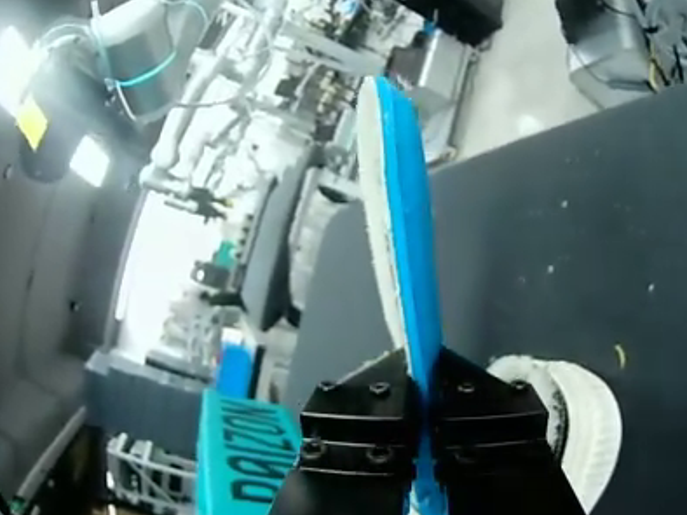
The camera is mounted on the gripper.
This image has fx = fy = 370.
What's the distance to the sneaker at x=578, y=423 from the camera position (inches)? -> 5 in
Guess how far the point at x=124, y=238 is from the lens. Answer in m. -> 4.63 m
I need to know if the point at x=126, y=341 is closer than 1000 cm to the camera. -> Yep
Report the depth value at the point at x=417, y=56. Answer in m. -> 1.73 m
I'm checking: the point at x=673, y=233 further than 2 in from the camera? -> Yep
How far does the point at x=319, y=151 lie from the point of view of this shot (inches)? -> 53 in
